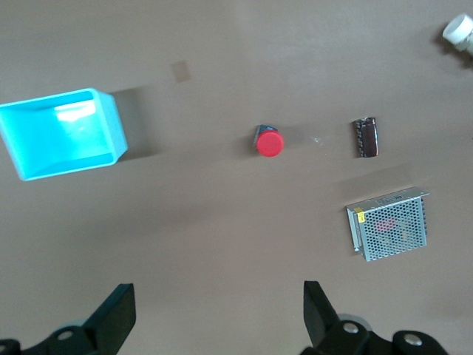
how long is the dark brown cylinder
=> around 0.064 m
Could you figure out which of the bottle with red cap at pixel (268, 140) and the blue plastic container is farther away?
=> the blue plastic container
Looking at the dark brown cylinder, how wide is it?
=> around 0.031 m
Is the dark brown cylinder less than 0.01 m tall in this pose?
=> no
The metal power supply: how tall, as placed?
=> around 0.038 m
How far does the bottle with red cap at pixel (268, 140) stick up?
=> around 0.076 m
